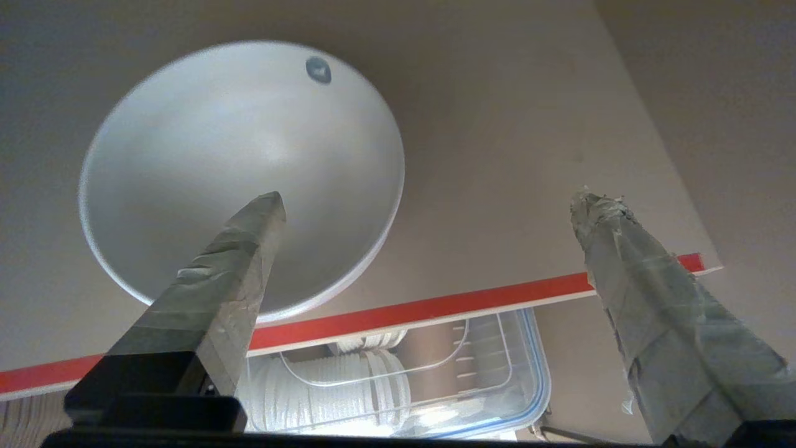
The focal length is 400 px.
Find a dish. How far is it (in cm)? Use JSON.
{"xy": [235, 161], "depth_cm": 20.4}
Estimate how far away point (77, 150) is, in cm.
22.4
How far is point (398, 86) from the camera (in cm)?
25.2
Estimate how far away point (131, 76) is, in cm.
24.5
